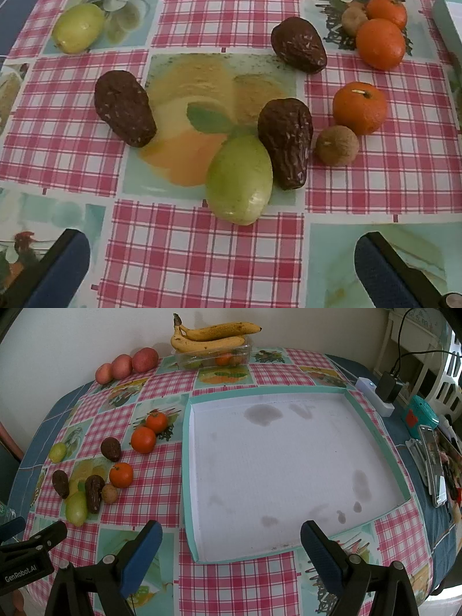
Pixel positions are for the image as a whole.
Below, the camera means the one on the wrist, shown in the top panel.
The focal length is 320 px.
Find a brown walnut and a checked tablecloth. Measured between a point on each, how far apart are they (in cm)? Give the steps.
Brown walnut: at (337, 144), depth: about 18.2 cm
Checked tablecloth: at (204, 293), depth: about 17.4 cm
Gap across the image: about 11.8 cm
Depth gap = 18.2 - 17.4 = 0.8 cm
Distance = sqrt(gap across the image^2 + depth gap^2) = sqrt(11.8^2 + 0.8^2) = 11.8 cm
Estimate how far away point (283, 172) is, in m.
0.185
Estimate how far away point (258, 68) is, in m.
0.236
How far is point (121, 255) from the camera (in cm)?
18.9
